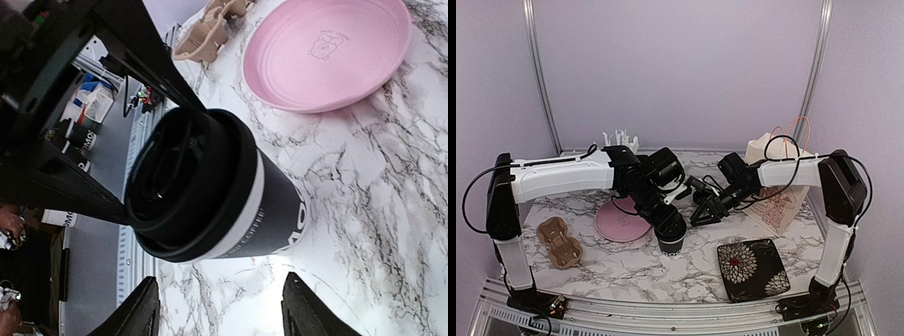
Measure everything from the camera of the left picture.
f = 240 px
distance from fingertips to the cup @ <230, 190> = 1.7 in.
